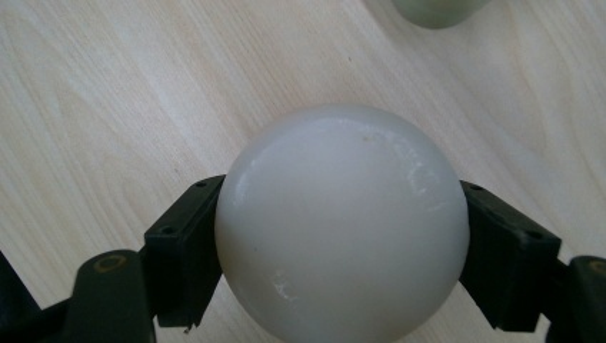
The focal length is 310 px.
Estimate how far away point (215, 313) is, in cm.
14.5
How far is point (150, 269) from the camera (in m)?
0.07
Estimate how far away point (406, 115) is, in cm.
13.7
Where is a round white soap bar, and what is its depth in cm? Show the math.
Location: (342, 232)
Edge pixels: (216, 224), (466, 224)
Size in the image = 466 − 216 = 250 px
Real size ≈ 6.2 cm
Depth = focal length × real size / size in the image = 310 × 6.2 / 250 = 7.7 cm
